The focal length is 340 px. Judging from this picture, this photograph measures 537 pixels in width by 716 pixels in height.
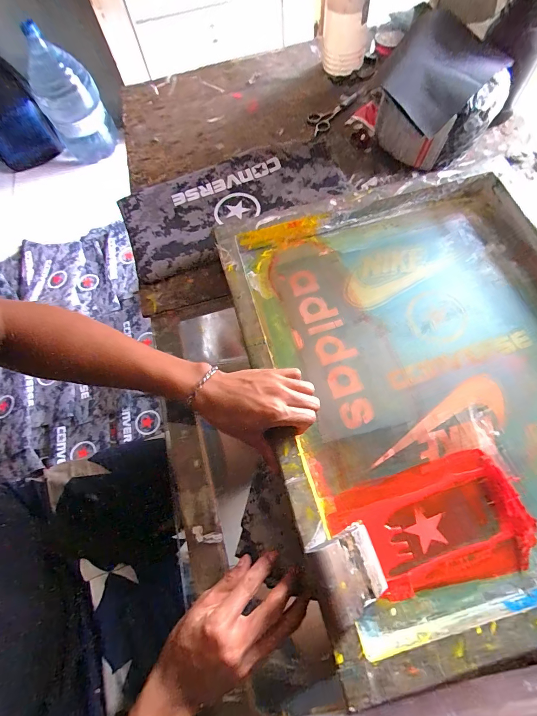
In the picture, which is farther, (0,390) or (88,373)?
(0,390)

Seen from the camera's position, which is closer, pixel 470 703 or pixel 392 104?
pixel 470 703

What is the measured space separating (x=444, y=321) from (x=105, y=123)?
1.605 metres

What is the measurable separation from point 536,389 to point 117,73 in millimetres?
1838

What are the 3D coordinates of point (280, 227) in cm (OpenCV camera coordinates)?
(1.8, -19.4, 50.6)

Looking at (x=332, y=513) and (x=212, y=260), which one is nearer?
(x=332, y=513)

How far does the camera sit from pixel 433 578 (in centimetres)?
35.0

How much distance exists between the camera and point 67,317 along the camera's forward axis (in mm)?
355

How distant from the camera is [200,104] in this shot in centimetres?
69.1

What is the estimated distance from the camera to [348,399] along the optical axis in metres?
0.424

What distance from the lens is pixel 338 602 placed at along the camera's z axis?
283 millimetres

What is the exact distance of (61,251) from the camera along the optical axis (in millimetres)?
1318

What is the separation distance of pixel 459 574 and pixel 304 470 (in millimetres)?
190

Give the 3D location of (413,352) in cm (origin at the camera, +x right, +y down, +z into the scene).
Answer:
(19.1, -0.7, 44.6)

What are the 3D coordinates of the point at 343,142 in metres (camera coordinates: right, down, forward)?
(0.140, -0.403, 0.634)

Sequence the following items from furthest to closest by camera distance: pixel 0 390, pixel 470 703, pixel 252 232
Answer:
pixel 0 390, pixel 252 232, pixel 470 703

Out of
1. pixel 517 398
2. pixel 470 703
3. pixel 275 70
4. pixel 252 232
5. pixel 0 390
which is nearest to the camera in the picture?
pixel 470 703

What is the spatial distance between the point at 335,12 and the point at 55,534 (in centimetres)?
92.9

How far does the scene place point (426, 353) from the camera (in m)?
0.445

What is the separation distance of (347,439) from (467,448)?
0.138m

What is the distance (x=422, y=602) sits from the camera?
0.343 m

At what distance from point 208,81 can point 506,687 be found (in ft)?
3.358

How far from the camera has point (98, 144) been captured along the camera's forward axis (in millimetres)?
1494
